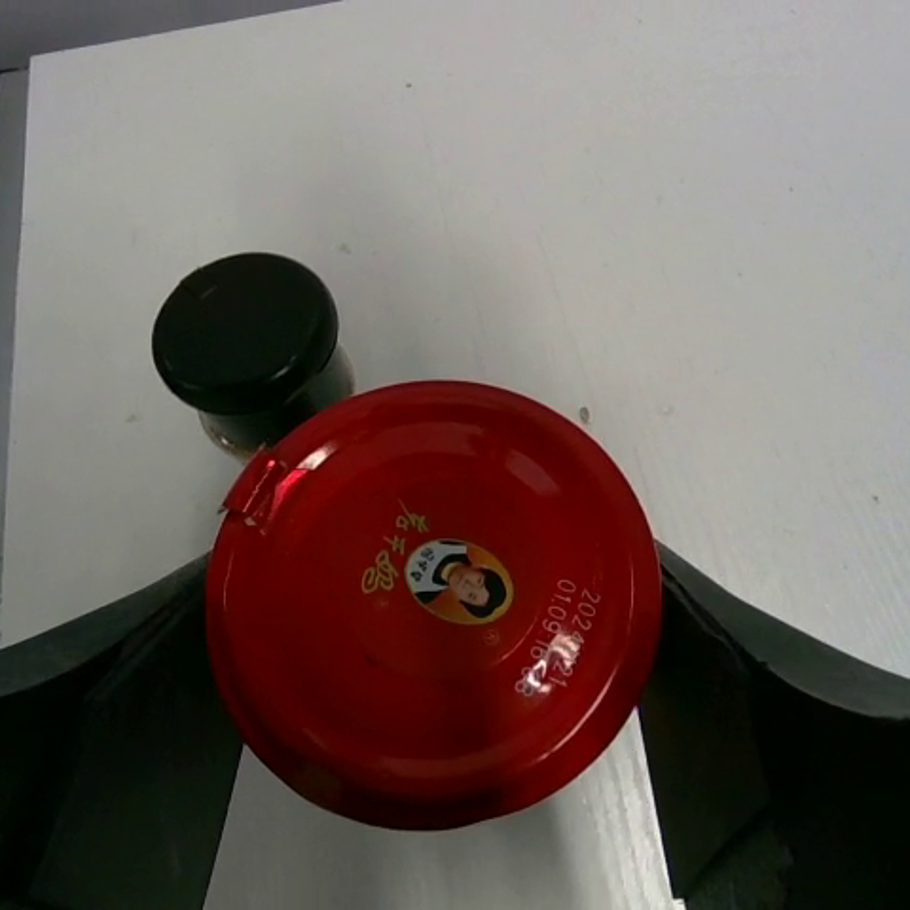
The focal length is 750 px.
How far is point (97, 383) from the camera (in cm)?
27.9
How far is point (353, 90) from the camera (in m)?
0.339
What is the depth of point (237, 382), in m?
0.154
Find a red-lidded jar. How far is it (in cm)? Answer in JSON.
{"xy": [435, 601], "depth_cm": 10.9}
